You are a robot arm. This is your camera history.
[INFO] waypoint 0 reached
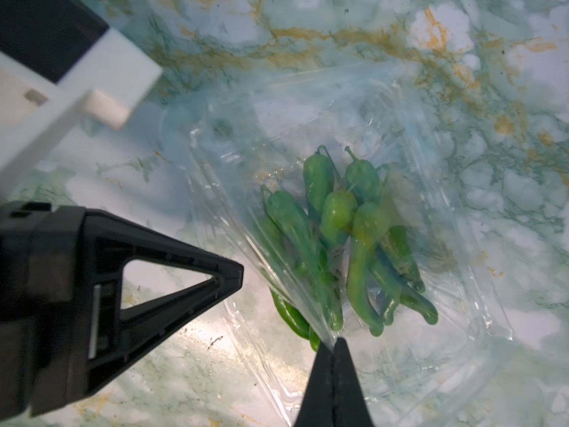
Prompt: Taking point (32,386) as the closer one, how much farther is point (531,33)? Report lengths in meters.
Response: 0.066 meters

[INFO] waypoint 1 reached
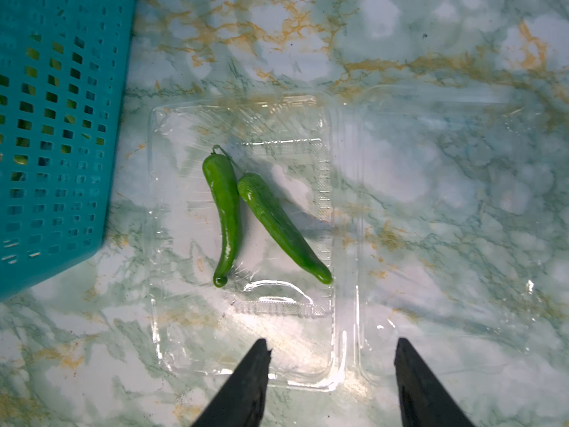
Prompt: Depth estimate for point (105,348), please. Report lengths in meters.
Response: 0.265 meters

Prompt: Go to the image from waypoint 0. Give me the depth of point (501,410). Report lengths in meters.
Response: 0.175 meters

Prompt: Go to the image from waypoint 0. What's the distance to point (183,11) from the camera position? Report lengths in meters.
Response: 0.212 meters

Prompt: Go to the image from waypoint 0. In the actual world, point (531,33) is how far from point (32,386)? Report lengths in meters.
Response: 0.355 meters

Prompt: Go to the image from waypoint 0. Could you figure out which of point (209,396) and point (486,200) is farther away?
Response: point (209,396)

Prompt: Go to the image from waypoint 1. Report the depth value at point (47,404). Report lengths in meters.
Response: 0.293 meters

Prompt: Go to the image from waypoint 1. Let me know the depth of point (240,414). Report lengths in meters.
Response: 0.071 meters

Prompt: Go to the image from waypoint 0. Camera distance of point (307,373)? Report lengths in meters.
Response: 0.196 meters

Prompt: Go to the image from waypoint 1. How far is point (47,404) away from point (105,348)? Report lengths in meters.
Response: 0.095 meters

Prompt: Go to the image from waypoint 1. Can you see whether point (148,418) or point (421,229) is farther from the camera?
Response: point (148,418)

